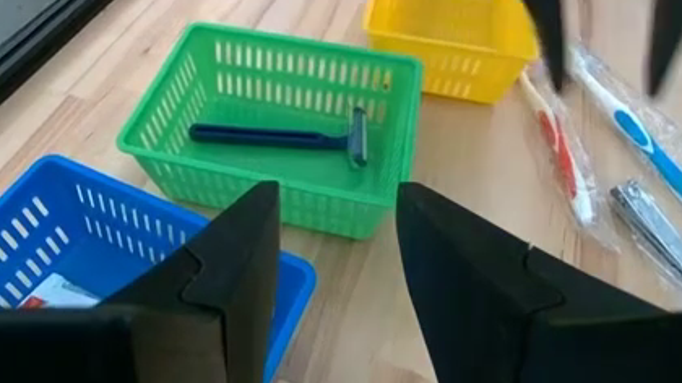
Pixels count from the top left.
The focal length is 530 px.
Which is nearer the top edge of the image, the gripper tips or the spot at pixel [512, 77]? the spot at pixel [512, 77]
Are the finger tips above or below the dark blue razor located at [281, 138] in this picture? below
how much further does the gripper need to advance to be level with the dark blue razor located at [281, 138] approx. 22 centimetres
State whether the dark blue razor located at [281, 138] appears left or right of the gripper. left
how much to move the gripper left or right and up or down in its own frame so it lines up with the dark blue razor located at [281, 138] 2 centimetres to the left, 7 centimetres down
